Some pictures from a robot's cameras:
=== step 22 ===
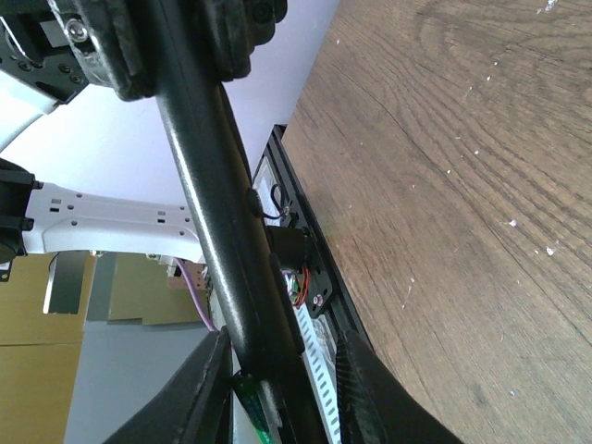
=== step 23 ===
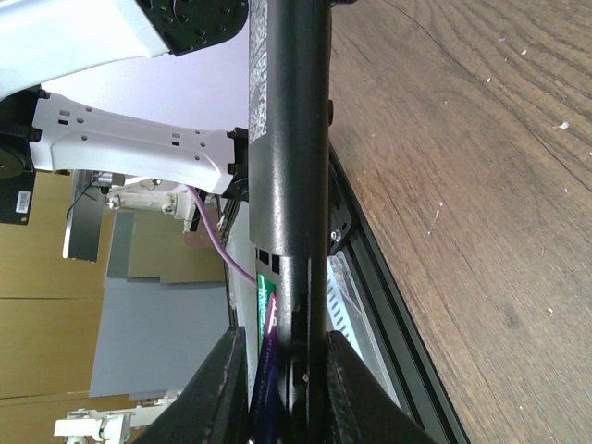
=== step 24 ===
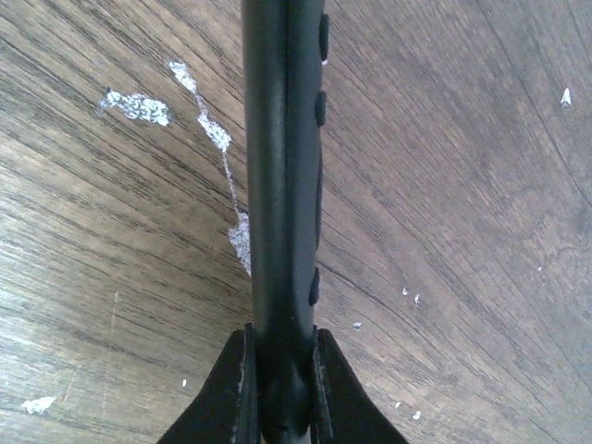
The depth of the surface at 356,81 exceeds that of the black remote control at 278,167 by 6.3 centimeters.
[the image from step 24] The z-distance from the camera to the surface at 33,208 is 8.7 centimeters.
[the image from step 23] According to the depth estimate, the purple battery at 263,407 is 8.1 centimeters from the camera.
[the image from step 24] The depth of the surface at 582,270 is 21.3 centimeters.
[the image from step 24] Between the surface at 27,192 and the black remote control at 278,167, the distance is 6.9 centimeters.
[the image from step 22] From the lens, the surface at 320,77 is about 57.5 centimeters away.
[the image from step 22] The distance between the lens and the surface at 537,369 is 23.8 centimeters.
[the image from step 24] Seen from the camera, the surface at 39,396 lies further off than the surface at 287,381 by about 2.6 centimeters.
